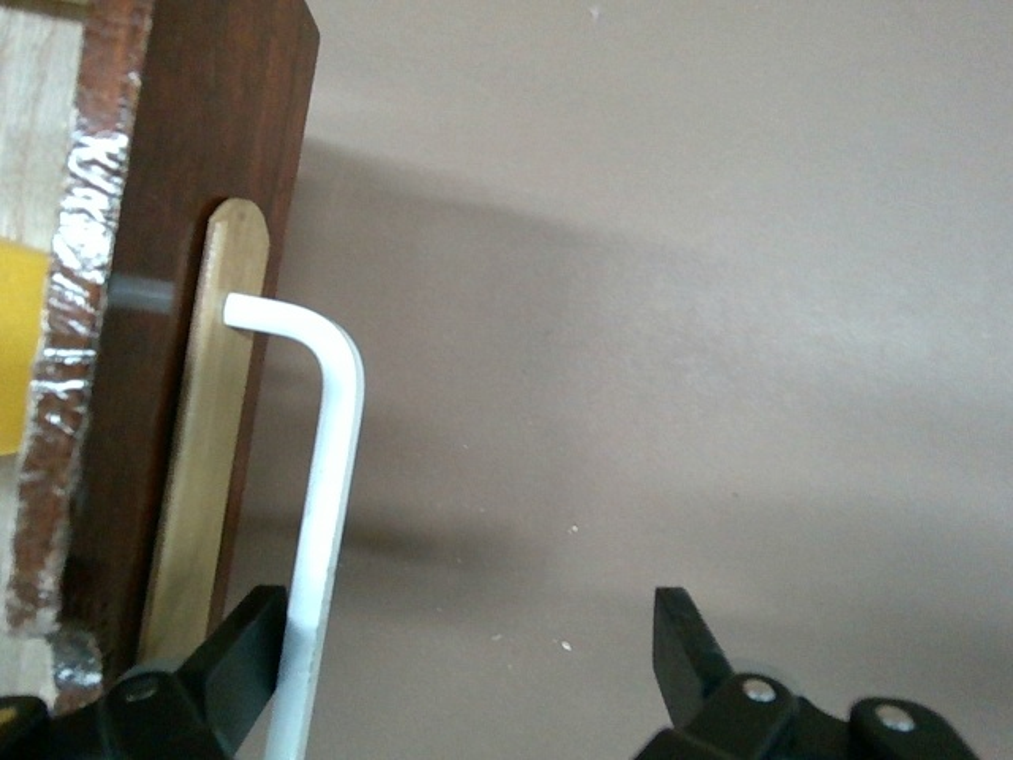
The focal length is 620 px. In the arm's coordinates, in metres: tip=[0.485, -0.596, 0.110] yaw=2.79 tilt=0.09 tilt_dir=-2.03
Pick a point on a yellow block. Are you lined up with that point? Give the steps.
Yellow block: at (22, 265)
Spot straight below the gripper: (487, 522)
Error right in the image ≈ -0.124 m
Error up in the image ≈ 0.097 m
Image right, in the arm's axes = (cos(yaw), sin(yaw)) = (cos(2.79), sin(2.79)) = (-0.939, 0.344)
Image up, in the arm's axes = (-sin(yaw), cos(yaw)) = (-0.344, -0.939)
Move = error right · image right + error up · image up = -0.124 · (-0.939, 0.344) + 0.097 · (-0.344, -0.939) = (0.083, -0.134) m
New position = tip + move = (0.485, -0.596) + (0.083, -0.134) = (0.568, -0.730) m
Distance to move = √(0.083² + (-0.134)²) = 0.158 m
Lined up (within 0.02 m)? 0.158 ≥ 0.02, so no
